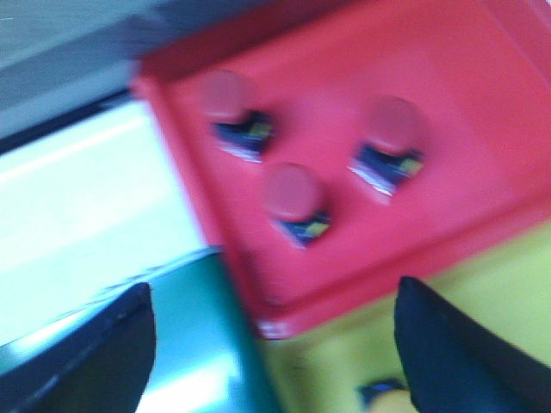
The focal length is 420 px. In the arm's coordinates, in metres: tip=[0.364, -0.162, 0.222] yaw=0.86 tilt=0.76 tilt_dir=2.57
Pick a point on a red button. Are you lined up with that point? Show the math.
Red button: pixel (295, 194)
Going straight down, the gripper lands at: (319, 348)
Gap right in the image ≈ -0.006 m
Gap up in the image ≈ 0.086 m
Image right, in the arm's axes = (cos(yaw), sin(yaw)) = (cos(0.86), sin(0.86)) = (0.652, 0.758)
Image up, in the arm's axes = (-sin(yaw), cos(yaw)) = (-0.758, 0.652)
Move = gap right · image right + gap up · image up = -0.006 · (0.652, 0.758) + 0.086 · (-0.758, 0.652) = (-0.069, 0.052) m
Target = tip + move = (0.364, -0.162) + (-0.069, 0.052) = (0.295, -0.110) m
Distance to move = √((-0.069)² + 0.052²) = 0.086 m
Lined up (within 0.02 m)? 0.086 ≥ 0.02, so no
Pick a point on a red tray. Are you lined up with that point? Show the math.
Red tray: pixel (463, 59)
Going straight down, the gripper lands at: (319, 348)
Gap right in the image ≈ 0.134 m
Gap up in the image ≈ 0.230 m
Image right, in the arm's axes = (cos(yaw), sin(yaw)) = (cos(0.86), sin(0.86)) = (0.652, 0.758)
Image up, in the arm's axes = (-sin(yaw), cos(yaw)) = (-0.758, 0.652)
Move = gap right · image right + gap up · image up = 0.134 · (0.652, 0.758) + 0.230 · (-0.758, 0.652) = (-0.087, 0.252) m
Target = tip + move = (0.364, -0.162) + (-0.087, 0.252) = (0.277, 0.090) m
Distance to move = √((-0.087)² + 0.252²) = 0.267 m
Lined up (within 0.02 m)? 0.267 ≥ 0.02, so no
